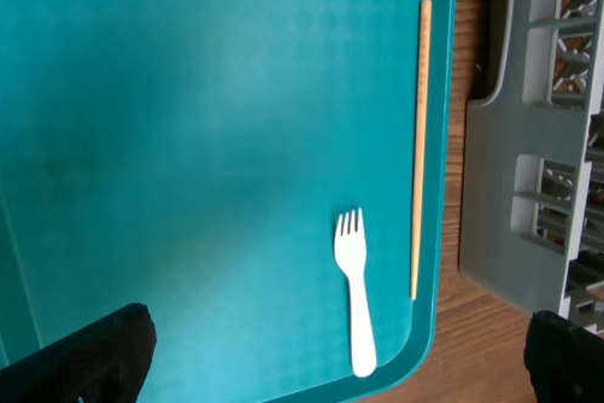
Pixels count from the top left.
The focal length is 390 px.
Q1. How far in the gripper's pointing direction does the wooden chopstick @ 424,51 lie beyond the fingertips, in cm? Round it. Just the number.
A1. 23

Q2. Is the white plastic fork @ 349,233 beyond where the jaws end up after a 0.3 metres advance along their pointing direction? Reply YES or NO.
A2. NO

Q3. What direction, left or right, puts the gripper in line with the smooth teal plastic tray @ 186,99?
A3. left

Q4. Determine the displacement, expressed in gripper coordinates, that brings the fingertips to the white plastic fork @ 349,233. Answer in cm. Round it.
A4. right by 1, down by 9, forward by 18

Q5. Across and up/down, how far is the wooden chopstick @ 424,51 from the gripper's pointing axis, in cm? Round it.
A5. right by 6, up by 4

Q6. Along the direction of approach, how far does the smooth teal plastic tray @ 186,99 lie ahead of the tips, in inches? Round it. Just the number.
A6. 7

